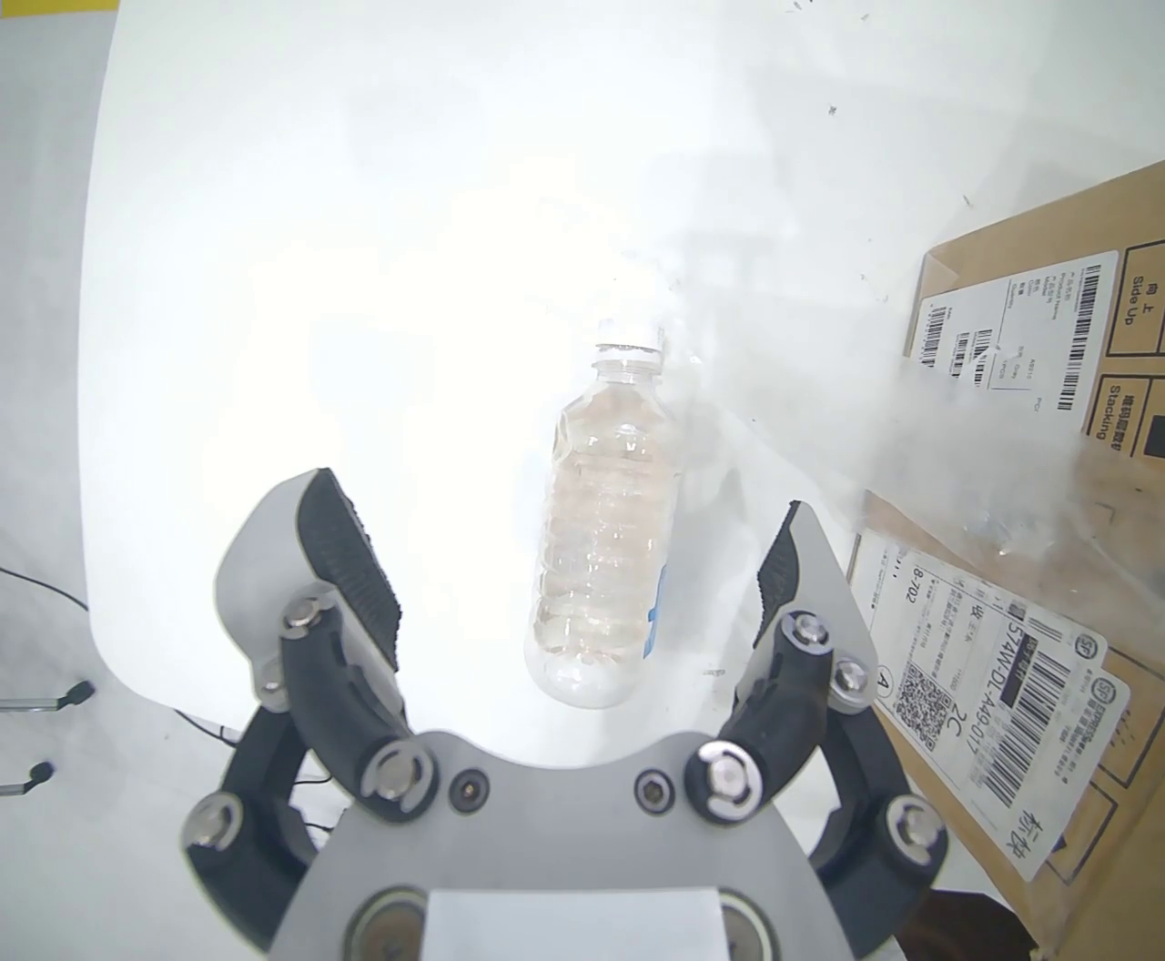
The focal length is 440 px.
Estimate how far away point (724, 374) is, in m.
0.23
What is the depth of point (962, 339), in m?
0.18
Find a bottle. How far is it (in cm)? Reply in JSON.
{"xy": [616, 441], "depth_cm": 18.0}
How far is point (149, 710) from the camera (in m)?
1.06
